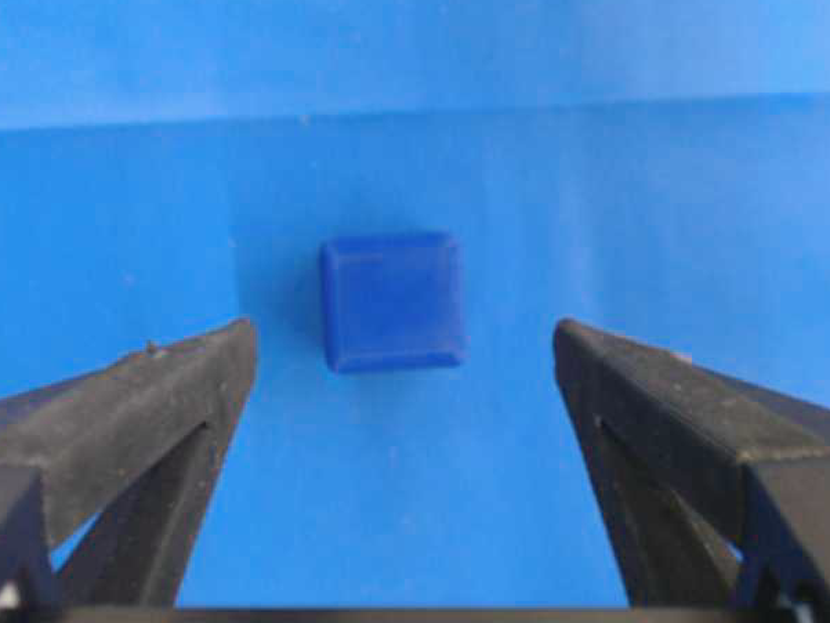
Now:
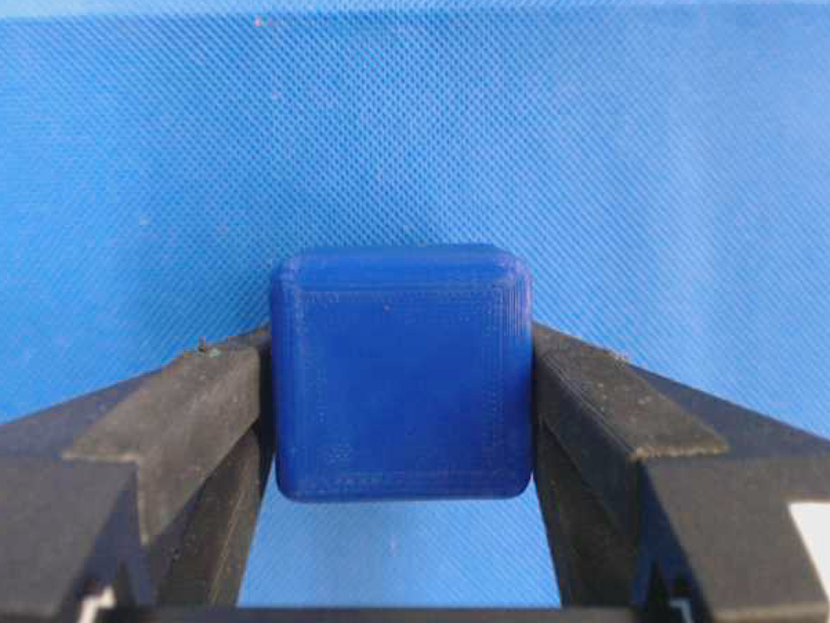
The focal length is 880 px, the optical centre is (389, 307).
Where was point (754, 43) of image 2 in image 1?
[613, 125]
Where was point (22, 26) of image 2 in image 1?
[154, 125]
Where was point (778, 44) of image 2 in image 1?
[628, 125]
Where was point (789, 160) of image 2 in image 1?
[640, 198]
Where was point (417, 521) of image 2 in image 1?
[408, 440]
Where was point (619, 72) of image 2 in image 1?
[528, 145]
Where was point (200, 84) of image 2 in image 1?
[265, 158]
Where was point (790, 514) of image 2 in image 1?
moved
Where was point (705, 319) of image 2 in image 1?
[591, 302]
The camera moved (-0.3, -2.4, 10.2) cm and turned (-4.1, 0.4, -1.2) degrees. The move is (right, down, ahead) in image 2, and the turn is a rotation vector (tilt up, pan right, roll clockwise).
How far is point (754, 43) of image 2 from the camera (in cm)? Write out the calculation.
In image 1: (613, 125)
Lens distortion: small
With the camera's turn undone = (613, 125) rotated by (4.1, -0.4, 1.2) degrees = (615, 63)
Shift in x = 615 - 754 = -139 px
Pixels from centre = 615 - 389 = 226 px
Depth = (focal length * move right - pixels from centre * move ahead) / shift = (880 * (-0.3) - 226 * 10.2) / (-139) = (-264 - 2305.2) / (-139) = -2569.2 / (-139) = 18.5 cm
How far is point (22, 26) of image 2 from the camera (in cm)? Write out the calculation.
In image 1: (154, 125)
Lens distortion: small
With the camera's turn undone = (154, 125) rotated by (4.1, -0.4, 1.2) degrees = (148, 53)
Shift in x = 148 - 22 = 126 px
Pixels from centre = 148 - 389 = -241 px
Depth = (focal length * move right - pixels from centre * move ahead) / shift = (880 * (-0.3) - (-241) * 10.2) / 126 = (-264 - (-2458.2)) / 126 = 2194.2 / 126 = 17.4 cm
